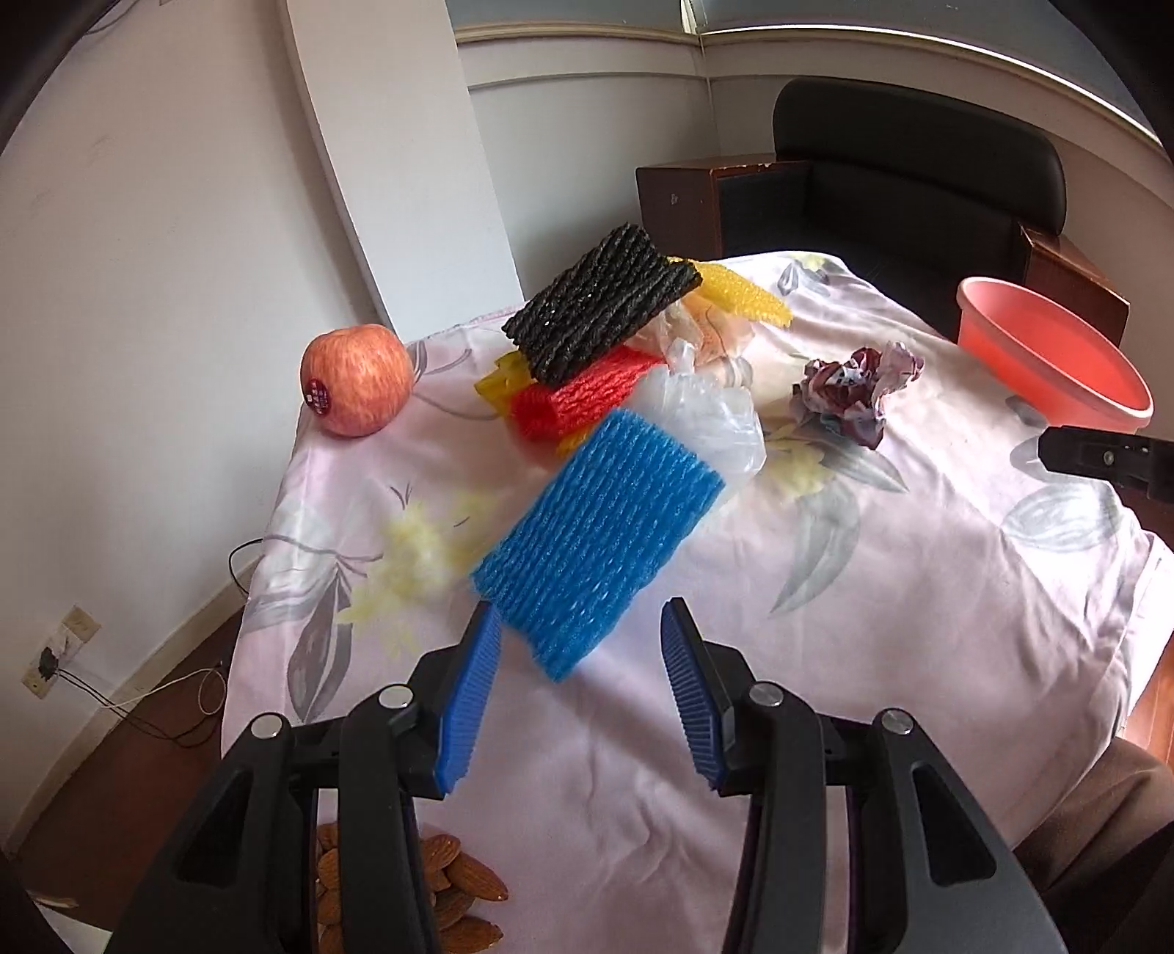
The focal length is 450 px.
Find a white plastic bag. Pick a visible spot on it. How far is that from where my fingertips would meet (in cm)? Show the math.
Where the fingertips would meet: at (583, 617), depth ~ 13.1 cm
White plastic bag: at (711, 419), depth ~ 16.1 cm
Forward = object depth - fingertip depth = 16.1 - 13.1 = 3.0 cm
Right of the fingertips ~ 4.7 cm
Down from the fingertips ~ -6.4 cm
Total distance = sqrt(forward**2 + right**2 + down**2) = sqrt(3.0**2 + 4.7**2 + (-6.4)**2) = 8.5 cm
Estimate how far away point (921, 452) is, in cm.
19.5
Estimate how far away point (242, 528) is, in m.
0.782
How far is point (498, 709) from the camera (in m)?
0.149
